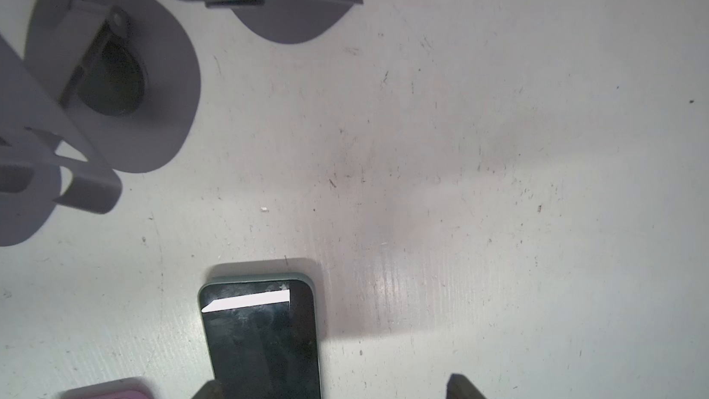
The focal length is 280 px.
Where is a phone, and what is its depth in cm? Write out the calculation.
Location: (258, 312)
Edge pixels: (211, 360), (317, 353)
Size in the image = sqrt((317 - 211)^2 + (360 - 353)^2) = 106 px
Physical size ≈ 7.0 cm
Depth = focal length * physical size / size in the image = 280 * 7.0 / 106 = 18.5 cm
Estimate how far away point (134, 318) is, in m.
0.18
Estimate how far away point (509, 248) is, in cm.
17.9
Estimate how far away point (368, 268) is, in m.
0.18
